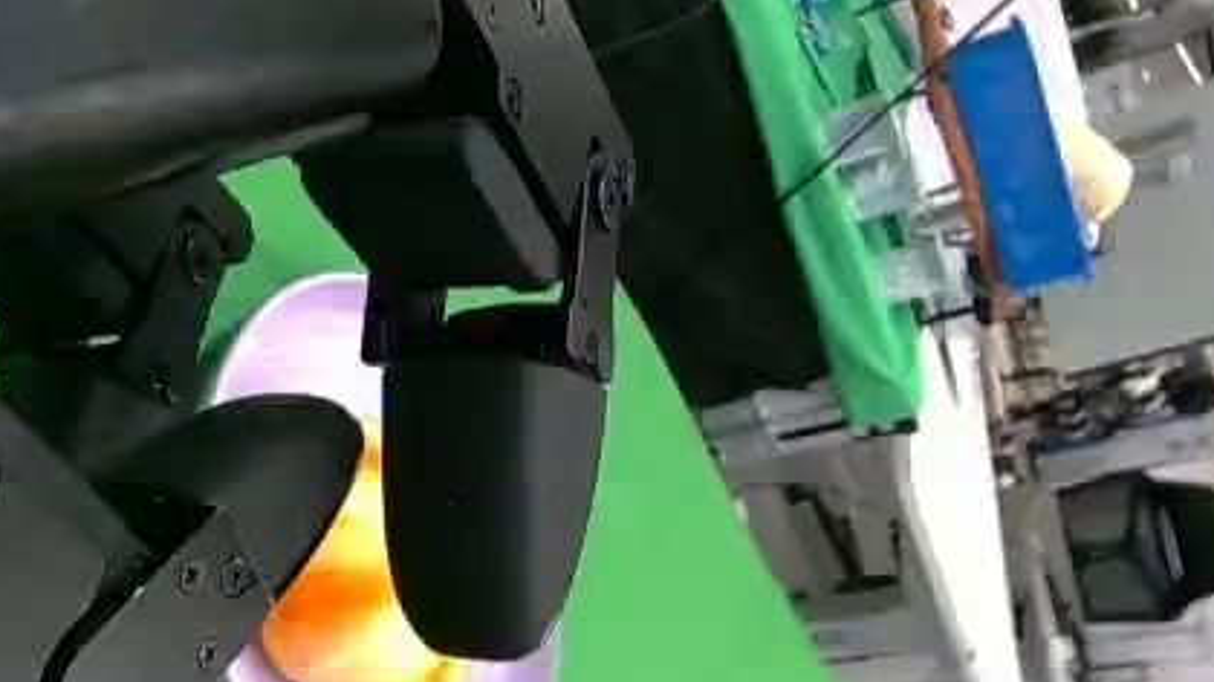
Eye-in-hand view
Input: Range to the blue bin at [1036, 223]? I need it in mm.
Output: 1018 mm
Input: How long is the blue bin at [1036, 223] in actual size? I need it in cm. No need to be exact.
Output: 23 cm
